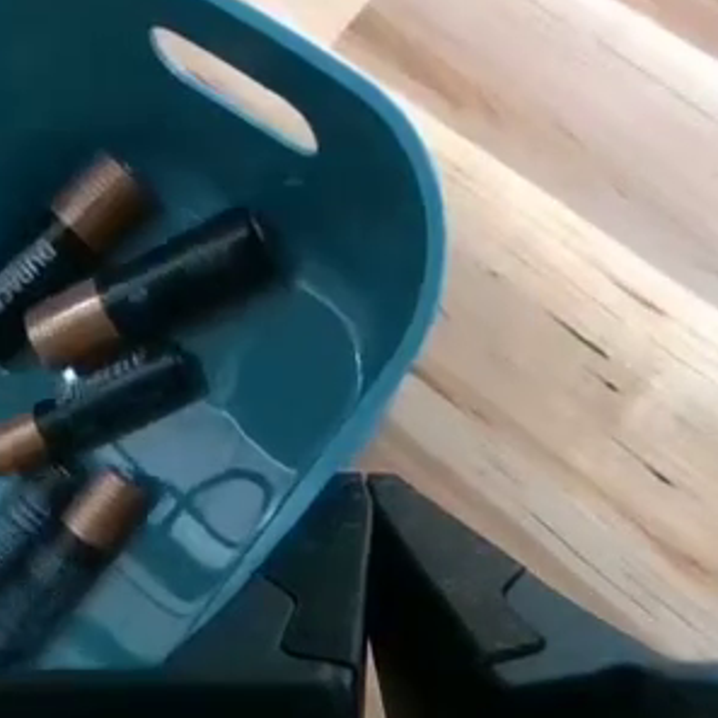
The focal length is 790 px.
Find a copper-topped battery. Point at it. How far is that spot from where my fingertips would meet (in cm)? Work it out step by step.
Where the fingertips would meet: at (373, 506), depth ≈ 10.9 cm
Copper-topped battery: at (211, 264), depth ≈ 14.5 cm
Ahead = object depth - fingertip depth = 14.5 - 10.9 = 3.6 cm
Right of the fingertips ≈ -2.6 cm
Down from the fingertips ≈ -3.8 cm
Total distance = √(ahead² + right² + down²) = √(3.6² + (-2.6)² + (-3.8)²) = 5.8 cm
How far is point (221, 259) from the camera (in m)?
0.145
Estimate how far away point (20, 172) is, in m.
0.148
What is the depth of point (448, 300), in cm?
16.0
